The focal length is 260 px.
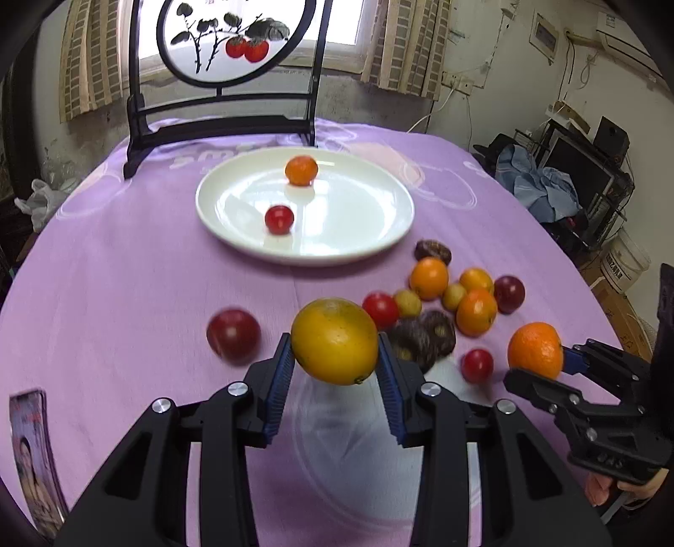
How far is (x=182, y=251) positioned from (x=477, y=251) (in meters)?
0.356

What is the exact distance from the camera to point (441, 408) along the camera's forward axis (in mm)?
67

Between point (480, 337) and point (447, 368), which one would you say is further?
point (480, 337)

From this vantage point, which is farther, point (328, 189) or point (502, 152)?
point (502, 152)

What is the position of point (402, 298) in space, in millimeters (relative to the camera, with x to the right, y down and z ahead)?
(59, 18, 214)

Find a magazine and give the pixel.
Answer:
(34, 454)

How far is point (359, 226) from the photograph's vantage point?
0.292m

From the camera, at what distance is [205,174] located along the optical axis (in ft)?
1.096

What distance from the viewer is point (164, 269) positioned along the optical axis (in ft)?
0.708

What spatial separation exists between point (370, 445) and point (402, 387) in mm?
102

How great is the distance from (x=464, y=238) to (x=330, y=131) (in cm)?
38.4

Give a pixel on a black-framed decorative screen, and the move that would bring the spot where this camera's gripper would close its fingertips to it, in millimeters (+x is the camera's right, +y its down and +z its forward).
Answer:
(227, 123), offset (-197, -321, 260)

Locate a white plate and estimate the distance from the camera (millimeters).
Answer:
[362,219], 303 millimeters

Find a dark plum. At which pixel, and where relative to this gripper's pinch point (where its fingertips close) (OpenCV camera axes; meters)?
(233, 336), offset (-0.064, 0.003, 0.025)

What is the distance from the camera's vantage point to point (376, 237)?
0.918 ft

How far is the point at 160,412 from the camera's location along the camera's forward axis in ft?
0.199

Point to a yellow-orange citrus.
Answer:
[334, 339]

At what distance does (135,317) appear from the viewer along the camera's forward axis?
17.6 cm

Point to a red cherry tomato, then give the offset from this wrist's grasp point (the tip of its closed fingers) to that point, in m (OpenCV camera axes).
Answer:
[278,219], offset (-0.054, -0.092, 0.115)

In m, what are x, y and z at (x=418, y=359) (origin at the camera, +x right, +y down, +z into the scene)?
(0.059, 0.058, 0.167)

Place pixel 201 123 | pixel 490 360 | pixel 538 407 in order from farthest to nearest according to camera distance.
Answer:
pixel 201 123, pixel 490 360, pixel 538 407

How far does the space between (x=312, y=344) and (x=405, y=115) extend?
48.85 inches

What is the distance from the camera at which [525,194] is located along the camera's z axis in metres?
0.818
